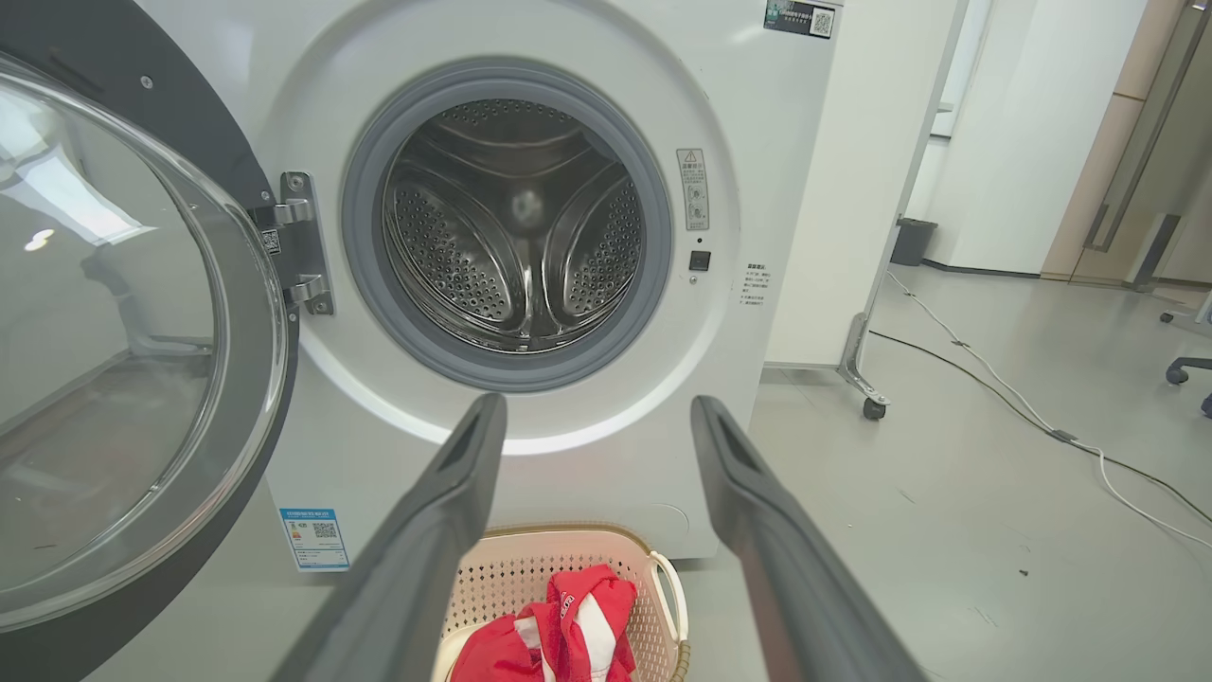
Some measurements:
Determine whether the grey rubber seal is narrower than 20 inches.
=> Yes
Which one is less deep in the scene, the white washing machine at column 460, row 259 or the basket?
=> The basket
How far into the scene is the grey rubber seal, counting from the camera? Answer in inches.
=> 16.3 inches
